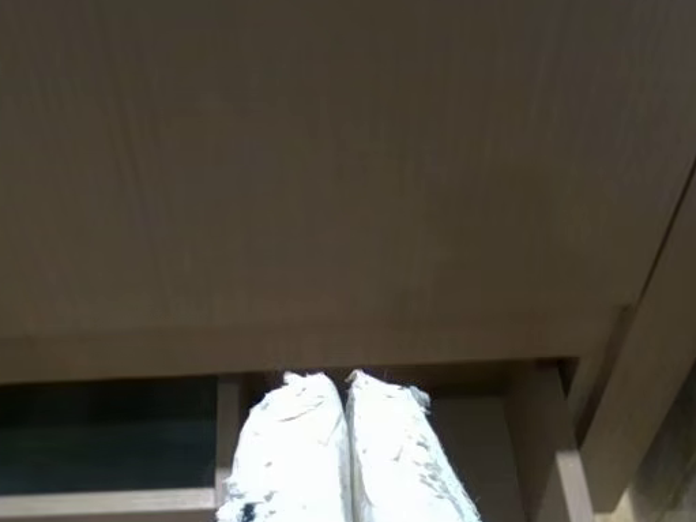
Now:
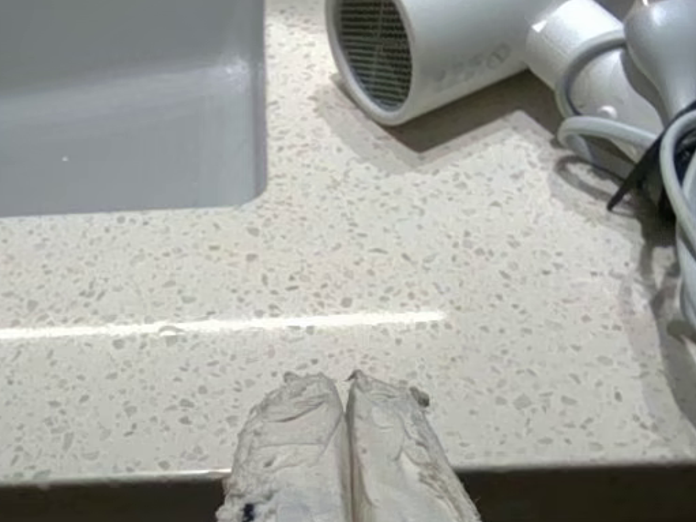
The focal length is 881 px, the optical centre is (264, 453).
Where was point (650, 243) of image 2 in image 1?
out of view
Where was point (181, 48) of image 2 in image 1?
out of view
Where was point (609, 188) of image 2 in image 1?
out of view
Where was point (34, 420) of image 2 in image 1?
out of view
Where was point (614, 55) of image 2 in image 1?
out of view
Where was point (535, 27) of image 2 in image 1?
out of view
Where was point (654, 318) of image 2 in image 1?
out of view
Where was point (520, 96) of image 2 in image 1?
out of view
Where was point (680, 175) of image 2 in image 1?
out of view
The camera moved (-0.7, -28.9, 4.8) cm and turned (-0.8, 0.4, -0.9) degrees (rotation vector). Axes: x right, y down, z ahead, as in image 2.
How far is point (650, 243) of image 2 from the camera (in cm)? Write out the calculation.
Match in image 1: out of view, so can't triangulate
Depth by eye ≈ 34.4 cm
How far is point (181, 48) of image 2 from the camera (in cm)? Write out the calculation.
Match in image 1: out of view, so can't triangulate
Depth by eye ≈ 63.1 cm
